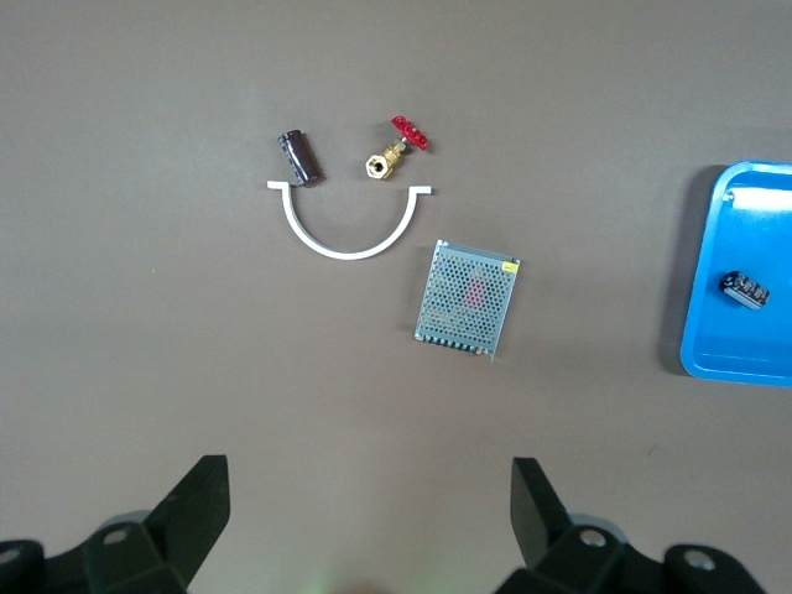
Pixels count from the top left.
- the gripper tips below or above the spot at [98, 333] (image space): Below.
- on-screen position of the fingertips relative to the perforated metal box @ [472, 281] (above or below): Below.
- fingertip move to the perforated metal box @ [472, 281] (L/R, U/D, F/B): Right by 9.6 cm, up by 5.1 cm, forward by 42.0 cm.
